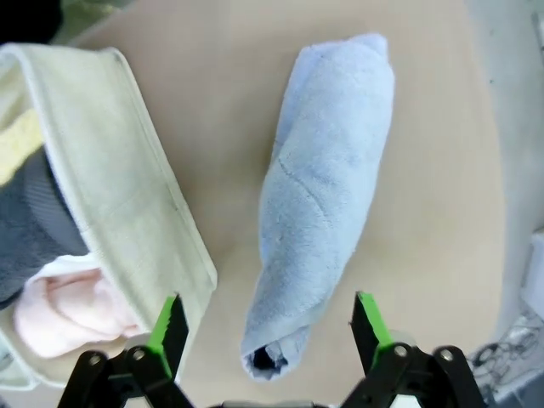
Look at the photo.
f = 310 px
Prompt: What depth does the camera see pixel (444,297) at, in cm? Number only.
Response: 35.2

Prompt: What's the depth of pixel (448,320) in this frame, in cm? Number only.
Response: 36.7

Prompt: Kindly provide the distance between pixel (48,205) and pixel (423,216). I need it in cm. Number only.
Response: 34.0

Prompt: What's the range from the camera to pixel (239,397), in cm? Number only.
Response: 41.0

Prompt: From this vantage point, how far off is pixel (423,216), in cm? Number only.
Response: 30.9

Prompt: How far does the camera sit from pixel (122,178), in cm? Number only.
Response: 19.8

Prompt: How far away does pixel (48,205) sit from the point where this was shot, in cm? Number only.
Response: 15.2

